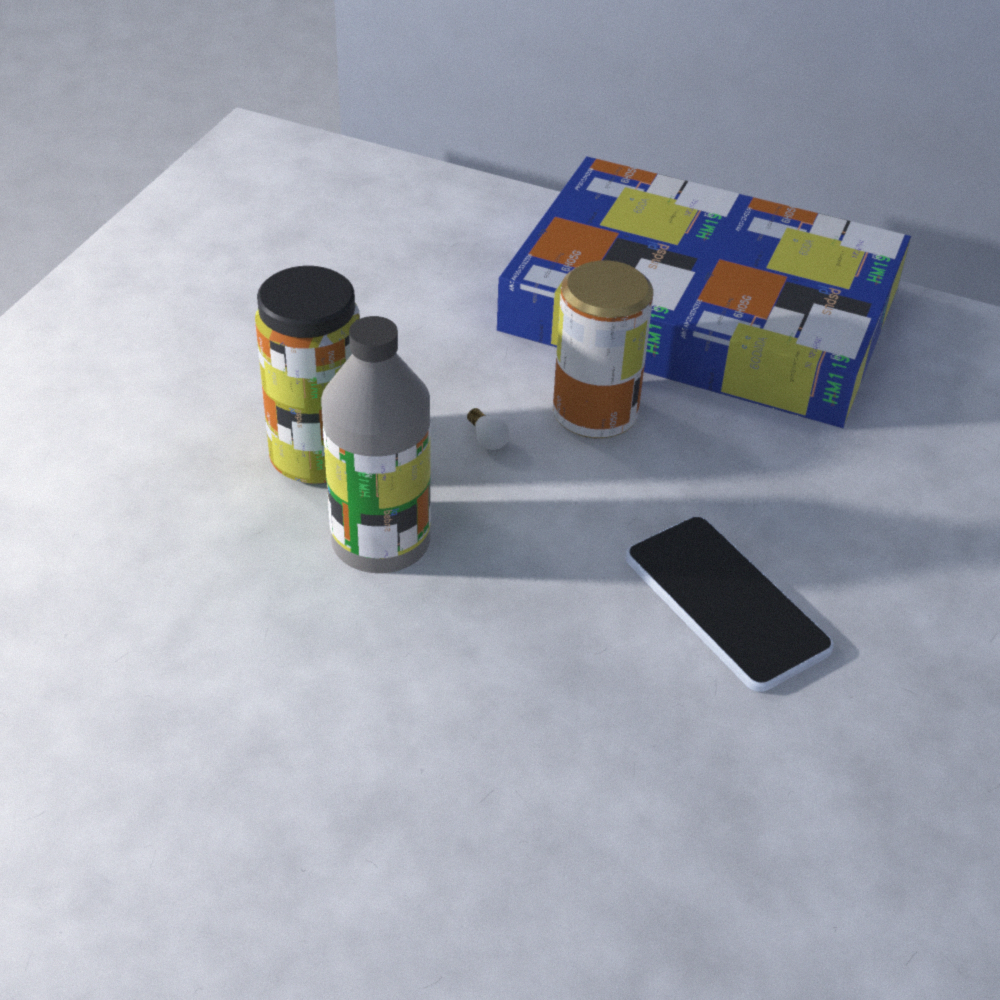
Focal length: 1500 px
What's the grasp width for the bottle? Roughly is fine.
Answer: 3 inches
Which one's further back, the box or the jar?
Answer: the box
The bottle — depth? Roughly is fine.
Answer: 37 inches
